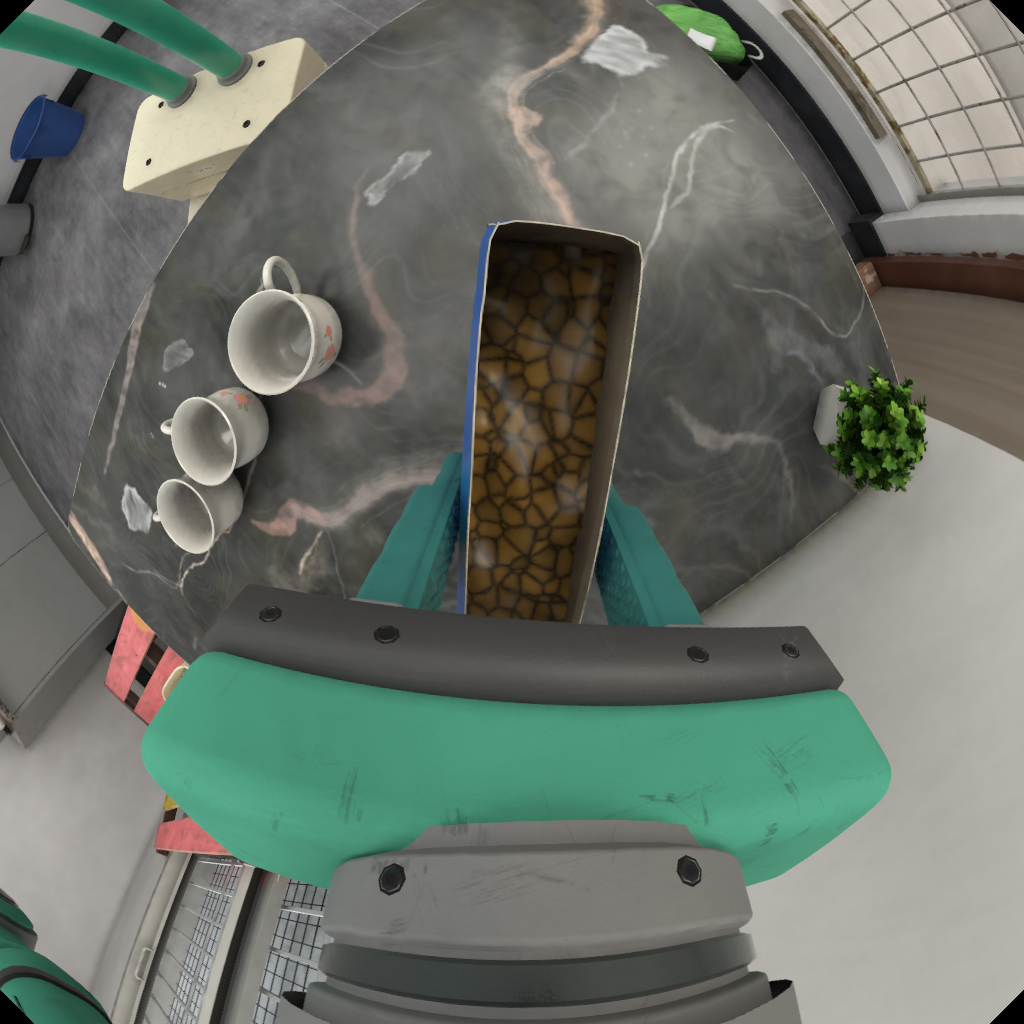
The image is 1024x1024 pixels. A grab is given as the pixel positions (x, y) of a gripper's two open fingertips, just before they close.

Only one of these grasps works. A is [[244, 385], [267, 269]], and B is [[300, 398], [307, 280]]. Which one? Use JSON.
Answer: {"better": "B", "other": "slips"}

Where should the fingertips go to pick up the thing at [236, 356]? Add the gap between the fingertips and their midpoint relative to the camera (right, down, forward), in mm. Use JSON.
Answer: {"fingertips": [[284, 398], [313, 279]], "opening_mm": 88, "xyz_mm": [-149, -119, 250]}

